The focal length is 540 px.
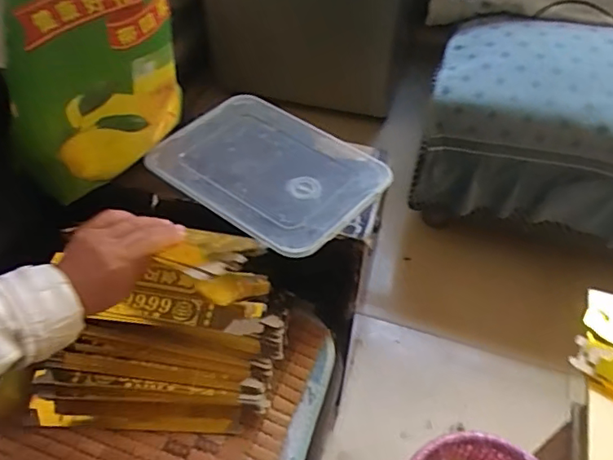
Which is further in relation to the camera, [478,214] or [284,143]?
[478,214]

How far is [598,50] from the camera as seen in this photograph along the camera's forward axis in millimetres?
1003

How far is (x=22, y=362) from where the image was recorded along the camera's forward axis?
20.62 inches

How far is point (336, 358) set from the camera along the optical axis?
2.631 feet

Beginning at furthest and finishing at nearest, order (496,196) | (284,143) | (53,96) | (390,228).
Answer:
(390,228) > (496,196) > (284,143) > (53,96)

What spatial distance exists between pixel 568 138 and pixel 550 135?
0.03 m

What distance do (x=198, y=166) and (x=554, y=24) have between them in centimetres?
76.8

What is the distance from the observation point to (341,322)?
0.79 meters

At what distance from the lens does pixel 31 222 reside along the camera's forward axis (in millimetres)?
820

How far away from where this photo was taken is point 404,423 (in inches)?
41.49

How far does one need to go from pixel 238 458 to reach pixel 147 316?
0.22 metres

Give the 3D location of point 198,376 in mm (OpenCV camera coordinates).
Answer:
(-143, 194, 711)

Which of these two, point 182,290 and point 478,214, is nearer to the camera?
point 182,290

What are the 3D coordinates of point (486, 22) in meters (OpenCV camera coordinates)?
(0.376, -0.434, 1.125)

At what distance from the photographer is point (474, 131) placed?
104.8 centimetres

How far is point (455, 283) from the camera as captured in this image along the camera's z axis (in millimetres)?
1290

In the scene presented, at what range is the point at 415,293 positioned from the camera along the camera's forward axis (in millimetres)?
1343

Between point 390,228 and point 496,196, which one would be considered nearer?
point 496,196

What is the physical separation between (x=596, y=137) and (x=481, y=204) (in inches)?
10.31

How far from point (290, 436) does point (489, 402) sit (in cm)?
51.6

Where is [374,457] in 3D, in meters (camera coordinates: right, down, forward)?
(0.128, 0.428, 1.011)

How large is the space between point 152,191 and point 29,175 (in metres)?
0.20

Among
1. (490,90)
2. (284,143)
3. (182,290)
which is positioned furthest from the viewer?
(490,90)
